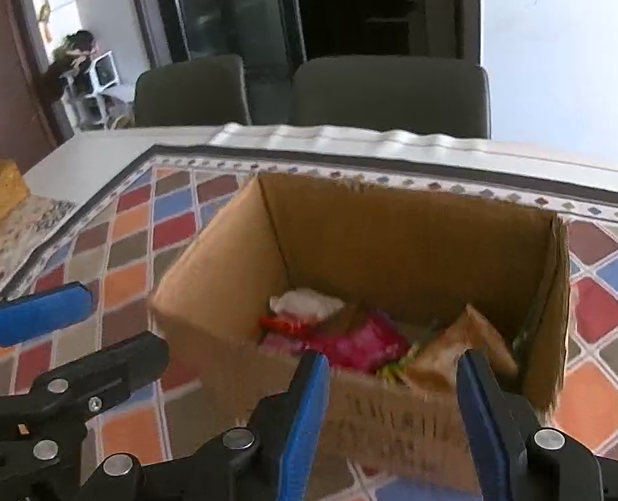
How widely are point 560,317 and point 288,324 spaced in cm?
22.8

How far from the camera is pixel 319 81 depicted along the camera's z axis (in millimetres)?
724

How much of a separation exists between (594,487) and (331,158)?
61.3 centimetres

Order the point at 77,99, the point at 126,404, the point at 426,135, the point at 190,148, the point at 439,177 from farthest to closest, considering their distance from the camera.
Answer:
the point at 77,99, the point at 190,148, the point at 426,135, the point at 439,177, the point at 126,404

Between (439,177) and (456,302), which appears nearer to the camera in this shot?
(456,302)

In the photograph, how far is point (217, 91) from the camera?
3.017ft

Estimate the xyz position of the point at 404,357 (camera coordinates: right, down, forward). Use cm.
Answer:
(7.5, 8.7, 32.3)

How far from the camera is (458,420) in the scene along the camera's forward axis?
15.8 centimetres

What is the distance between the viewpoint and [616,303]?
0.324m

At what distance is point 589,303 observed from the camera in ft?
1.096

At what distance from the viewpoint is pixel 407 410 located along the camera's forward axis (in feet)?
0.561

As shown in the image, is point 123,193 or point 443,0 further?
point 443,0

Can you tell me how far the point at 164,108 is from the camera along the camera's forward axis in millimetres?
984

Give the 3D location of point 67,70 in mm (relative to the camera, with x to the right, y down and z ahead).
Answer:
(-1335, -924, 1803)

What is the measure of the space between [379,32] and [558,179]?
9.911 ft

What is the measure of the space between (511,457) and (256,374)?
0.167 meters

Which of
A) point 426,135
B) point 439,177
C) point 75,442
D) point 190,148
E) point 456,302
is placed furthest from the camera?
point 190,148

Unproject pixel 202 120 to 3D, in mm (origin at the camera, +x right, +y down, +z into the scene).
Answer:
(-265, -309, 953)

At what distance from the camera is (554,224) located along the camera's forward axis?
0.224 metres

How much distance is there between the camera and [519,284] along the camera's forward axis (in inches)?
10.72

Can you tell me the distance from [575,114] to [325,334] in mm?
1246

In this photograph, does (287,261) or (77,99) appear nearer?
(287,261)
